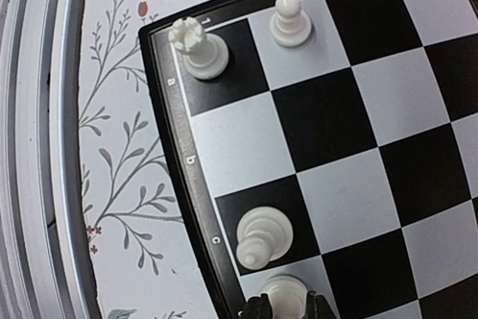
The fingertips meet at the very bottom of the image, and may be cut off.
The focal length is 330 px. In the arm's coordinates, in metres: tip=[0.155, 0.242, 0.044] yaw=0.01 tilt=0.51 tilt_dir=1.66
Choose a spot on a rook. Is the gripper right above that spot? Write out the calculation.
Rook: at (199, 47)
Going straight down, the gripper lands at: (288, 289)
Offset right in the picture ≈ -0.027 m
Offset up in the picture ≈ 0.085 m
Picture right, in the arm's axes = (cos(yaw), sin(yaw)) = (cos(0.01), sin(0.01)) = (1.000, 0.010)
Picture up, in the arm's axes = (-sin(yaw), cos(yaw)) = (-0.010, 1.000)
Move = offset right × picture right + offset up × picture up = -0.027 × (1.000, 0.010) + 0.085 × (-0.010, 1.000) = (-0.028, 0.085) m
Goal = tip + move = (0.155, 0.242) + (-0.028, 0.085) = (0.127, 0.327) m
Length of the move = √((-0.028)² + 0.085²) = 0.089 m
Lined up (within 0.02 m)? 0.089 ≥ 0.02, so no
